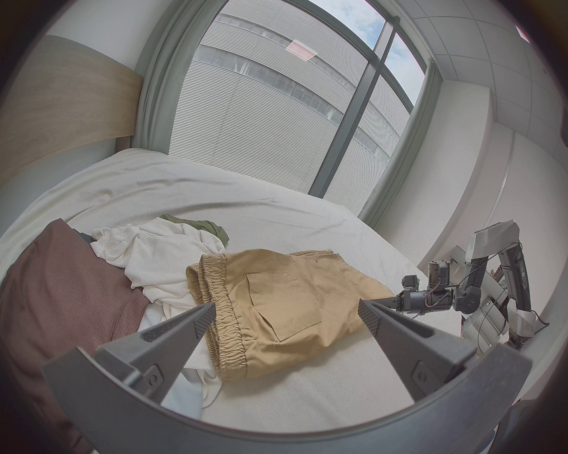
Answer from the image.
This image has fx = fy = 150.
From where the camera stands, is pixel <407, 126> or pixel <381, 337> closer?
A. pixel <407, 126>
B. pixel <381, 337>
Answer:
B
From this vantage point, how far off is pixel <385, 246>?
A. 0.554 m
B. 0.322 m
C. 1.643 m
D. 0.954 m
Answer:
D
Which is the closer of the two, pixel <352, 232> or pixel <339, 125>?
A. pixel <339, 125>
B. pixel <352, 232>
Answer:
B
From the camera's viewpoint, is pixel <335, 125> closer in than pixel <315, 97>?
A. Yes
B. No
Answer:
B
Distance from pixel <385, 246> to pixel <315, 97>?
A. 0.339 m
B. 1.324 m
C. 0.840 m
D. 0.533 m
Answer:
B
